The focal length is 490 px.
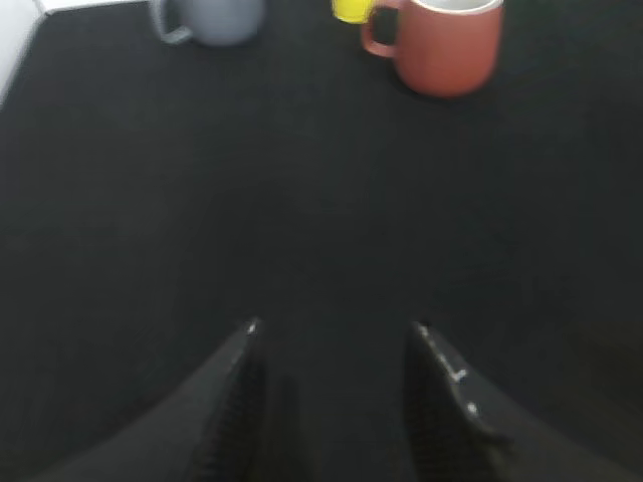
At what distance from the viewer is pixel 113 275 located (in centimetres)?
34.2

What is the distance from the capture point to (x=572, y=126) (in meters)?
0.418

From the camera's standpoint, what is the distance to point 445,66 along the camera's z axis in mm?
419

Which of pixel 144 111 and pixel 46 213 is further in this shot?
pixel 144 111

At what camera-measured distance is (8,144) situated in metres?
0.437

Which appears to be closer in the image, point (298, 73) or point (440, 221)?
point (440, 221)

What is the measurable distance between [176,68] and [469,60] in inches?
11.17

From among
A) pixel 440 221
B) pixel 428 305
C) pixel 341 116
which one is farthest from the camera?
pixel 341 116

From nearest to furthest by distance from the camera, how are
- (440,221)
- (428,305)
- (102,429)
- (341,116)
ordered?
(102,429) < (428,305) < (440,221) < (341,116)

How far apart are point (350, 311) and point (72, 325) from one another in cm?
17.7

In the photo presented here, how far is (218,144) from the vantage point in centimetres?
42.4

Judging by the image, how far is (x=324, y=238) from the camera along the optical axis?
13.91 inches

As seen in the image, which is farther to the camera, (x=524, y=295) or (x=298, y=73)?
(x=298, y=73)

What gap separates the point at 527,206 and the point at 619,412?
0.488 feet

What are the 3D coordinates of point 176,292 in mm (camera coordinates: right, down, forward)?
(-97, 46, 331)

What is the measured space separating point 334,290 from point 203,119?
21.6 centimetres

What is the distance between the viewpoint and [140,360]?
30.1 cm

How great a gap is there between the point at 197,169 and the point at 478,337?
0.251m

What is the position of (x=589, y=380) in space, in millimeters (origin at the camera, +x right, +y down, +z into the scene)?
(151, 88, 281)

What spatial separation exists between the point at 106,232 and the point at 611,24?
52.6cm

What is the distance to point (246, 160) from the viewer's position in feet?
1.344

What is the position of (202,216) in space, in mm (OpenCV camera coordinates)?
(-90, -6, 373)

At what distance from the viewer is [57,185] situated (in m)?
0.401
